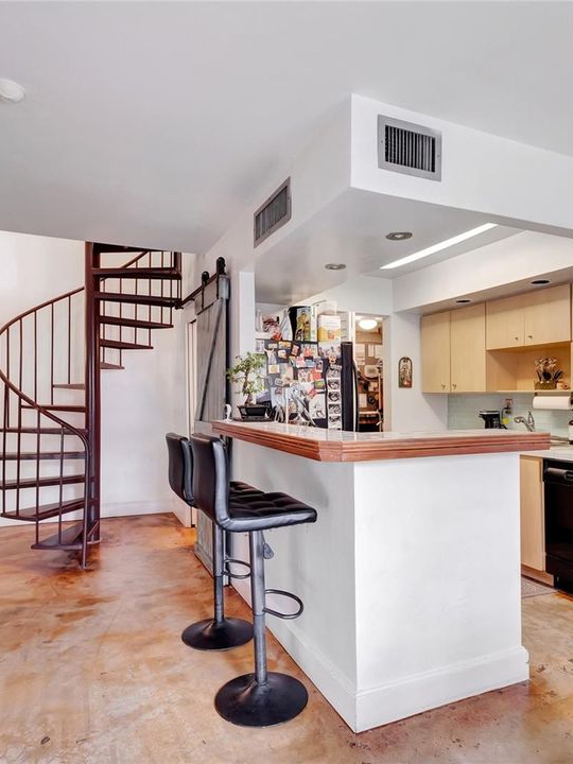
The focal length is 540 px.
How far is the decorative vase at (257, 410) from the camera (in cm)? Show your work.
Edge pixels: (238, 411), (273, 410)
Real span ≈ 21.1 cm
Apparent span = √((273 - 238)² + (411 - 410)²) = 35 px
Distance = focal length × real span / apparent span = 540 × 21.1 / 35 = 325.5 cm
